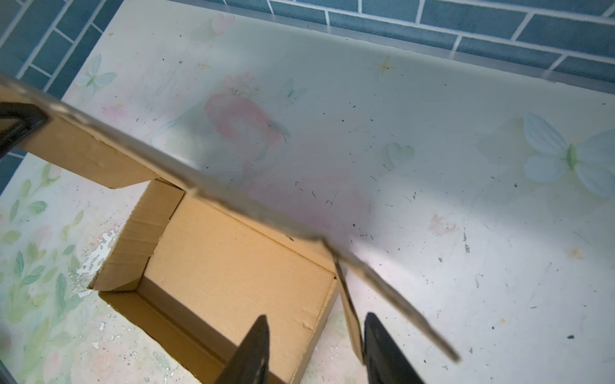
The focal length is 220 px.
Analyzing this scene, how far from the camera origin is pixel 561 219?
24.4 cm

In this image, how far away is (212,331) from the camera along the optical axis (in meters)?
0.296

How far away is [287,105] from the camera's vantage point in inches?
14.05

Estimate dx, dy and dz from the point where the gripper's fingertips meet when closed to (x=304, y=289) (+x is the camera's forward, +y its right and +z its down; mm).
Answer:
(190, -10, 57)

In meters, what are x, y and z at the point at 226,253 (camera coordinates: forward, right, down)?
(0.317, -0.127, 0.072)

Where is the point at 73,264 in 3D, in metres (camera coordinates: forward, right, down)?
(0.377, -0.418, 0.102)

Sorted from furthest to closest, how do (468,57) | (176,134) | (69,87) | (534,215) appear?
(69,87)
(176,134)
(468,57)
(534,215)

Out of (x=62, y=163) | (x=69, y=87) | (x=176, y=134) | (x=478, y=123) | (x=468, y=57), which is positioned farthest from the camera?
(x=69, y=87)

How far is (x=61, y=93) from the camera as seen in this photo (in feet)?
1.709

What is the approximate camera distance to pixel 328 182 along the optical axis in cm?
31.2

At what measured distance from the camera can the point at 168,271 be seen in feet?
1.083

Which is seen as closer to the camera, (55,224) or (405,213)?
(405,213)

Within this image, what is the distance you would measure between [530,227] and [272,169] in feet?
1.095

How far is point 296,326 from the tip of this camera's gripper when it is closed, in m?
0.208

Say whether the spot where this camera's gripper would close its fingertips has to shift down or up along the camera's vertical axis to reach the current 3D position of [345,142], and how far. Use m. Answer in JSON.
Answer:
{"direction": "up", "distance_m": 0.131}

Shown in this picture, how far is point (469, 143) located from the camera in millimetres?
283

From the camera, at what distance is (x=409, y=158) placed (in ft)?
0.969

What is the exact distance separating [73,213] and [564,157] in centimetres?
76.2

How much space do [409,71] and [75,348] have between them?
65.3cm

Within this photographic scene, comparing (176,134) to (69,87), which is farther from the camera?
(69,87)

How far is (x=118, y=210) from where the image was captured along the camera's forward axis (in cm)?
38.2

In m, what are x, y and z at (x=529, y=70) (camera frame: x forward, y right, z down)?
(0.302, 0.301, -0.171)

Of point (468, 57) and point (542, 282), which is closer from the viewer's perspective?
point (542, 282)

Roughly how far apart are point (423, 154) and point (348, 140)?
0.342ft

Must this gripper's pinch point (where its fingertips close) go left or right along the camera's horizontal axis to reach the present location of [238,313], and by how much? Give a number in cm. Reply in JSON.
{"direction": "left", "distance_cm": 10.0}

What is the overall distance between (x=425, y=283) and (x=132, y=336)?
420 millimetres

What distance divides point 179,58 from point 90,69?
235 mm
